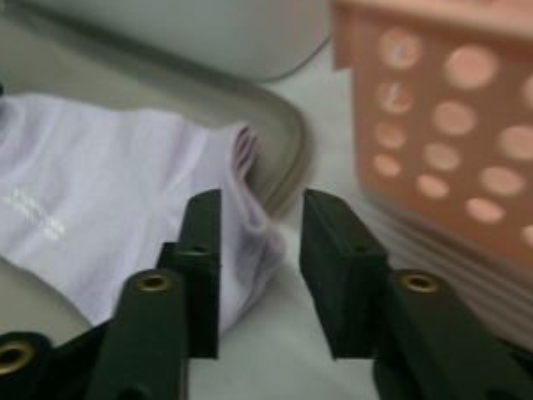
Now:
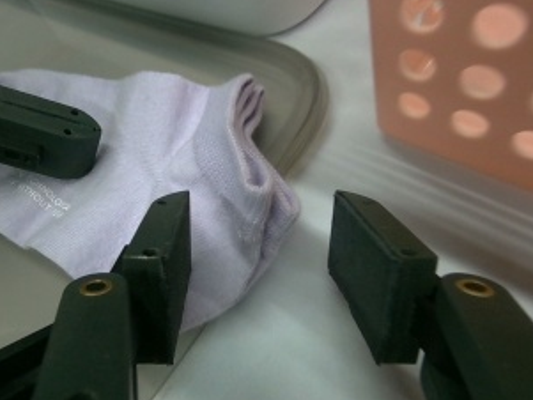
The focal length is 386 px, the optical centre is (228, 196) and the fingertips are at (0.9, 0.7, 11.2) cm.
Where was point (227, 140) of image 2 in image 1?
[226, 182]
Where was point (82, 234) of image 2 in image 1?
[80, 260]
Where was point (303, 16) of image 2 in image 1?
[295, 65]
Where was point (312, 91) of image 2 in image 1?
[299, 138]
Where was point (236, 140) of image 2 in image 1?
[234, 183]
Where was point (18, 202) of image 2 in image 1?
[10, 218]
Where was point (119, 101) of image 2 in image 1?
[121, 133]
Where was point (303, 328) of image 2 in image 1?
[284, 347]
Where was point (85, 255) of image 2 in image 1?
[85, 282]
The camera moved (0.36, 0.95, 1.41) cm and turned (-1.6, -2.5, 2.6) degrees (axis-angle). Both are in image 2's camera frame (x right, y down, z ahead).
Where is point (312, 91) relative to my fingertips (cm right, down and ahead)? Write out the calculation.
Same point in image 1: (299, 138)
Lens distortion: small
Corrected for the turn = (299, 138) rotated by (1.6, 2.5, -2.6) degrees = (314, 123)
Disparity in y = 123 - 91 = 32 px
Pixels from centre = 123 - 196 = -73 px
Depth = (focal length * move down - pixels from centre * move ahead) / disparity = (386 * 0.95 - (-73) * 1.41) / 32 = (366.7 - (-102.93)) / 32 = 469.63 / 32 = 14.7 cm
Right of the camera = (x - centre x) * depth / focal length = (312 - 228) * 14.7 / 386 = 3.2 cm
Down from the camera = (y - centre y) * depth / focal length = (91 - 196) * 14.7 / 386 = -4.0 cm
From the fingertips = (right, down, depth) - fingertips = (3.2, -4.0, 14.7) - (0.9, 0.7, 11.2) = (2.3, -4.7, 3.5) cm
Is that point where the fingertips would close? no
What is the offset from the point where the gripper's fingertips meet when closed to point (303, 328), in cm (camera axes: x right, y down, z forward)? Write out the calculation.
Same point in image 1: (284, 347)
Lens distortion: small
Corrected for the turn = (284, 347) rotated by (1.6, 2.5, -2.6) degrees = (307, 333)
Disparity in y = 333 - 328 = 5 px, too small to triangulate
Estimated depth ~ 10.9 cm
Right of the camera = (x - centre x) * depth / focal length = (303 - 228) * 10.9 / 386 = 2.1 cm
Down from the camera = (y - centre y) * depth / focal length = (328 - 196) * 10.9 / 386 = 3.7 cm
From the fingertips = (right, down, depth) - fingertips = (2.1, 3.7, 10.9) - (0.9, 0.7, 11.2) = (1.2, 3.0, -0.3) cm
Is that point where the fingertips would close? no
